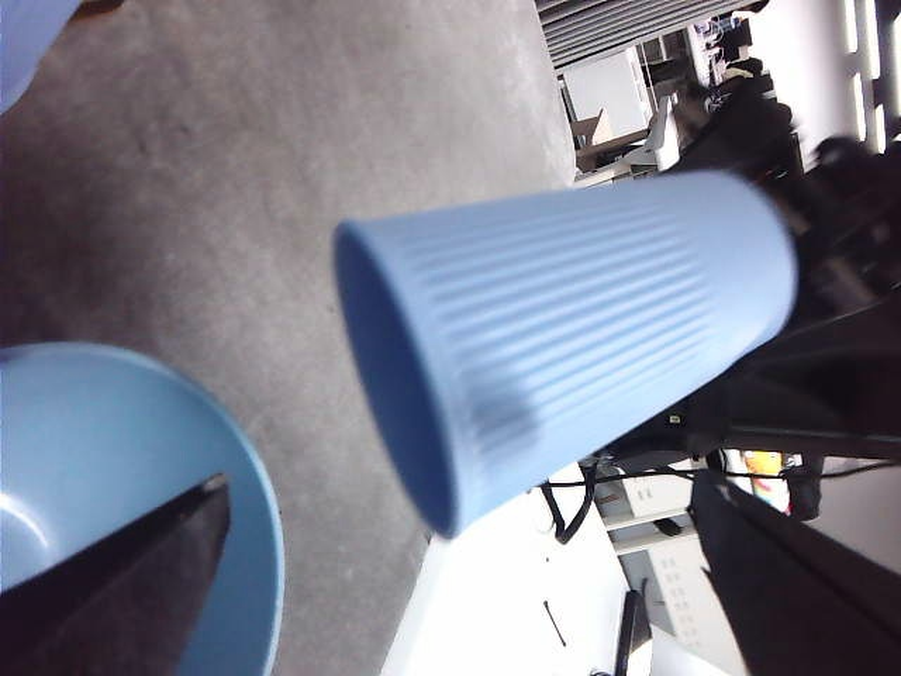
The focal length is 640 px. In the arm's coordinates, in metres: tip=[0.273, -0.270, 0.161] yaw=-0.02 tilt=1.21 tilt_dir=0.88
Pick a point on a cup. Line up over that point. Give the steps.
Cup: at (563, 338)
Spot straight below the gripper: (466, 492)
Offset right in the picture ≈ -0.001 m
Offset up in the picture ≈ 0.026 m
Picture right, in the arm's axes = (cos(yaw), sin(yaw)) = (cos(-0.02), sin(-0.02)) = (1.000, -0.020)
Picture up, in the arm's axes = (-sin(yaw), cos(yaw)) = (0.020, 1.000)
Move = offset right * picture right + offset up * picture up = -0.001 * (1.000, -0.020) + 0.026 * (0.020, 1.000) = (0.000, 0.026) m
Goal = tip + move = (0.273, -0.270) + (0.000, 0.026) = (0.273, -0.244) m
Distance to move = sqrt(0.000^2 + 0.026^2) = 0.026 m
Lined up already (within 0.02 m)? 0.026 >= 0.02, so no
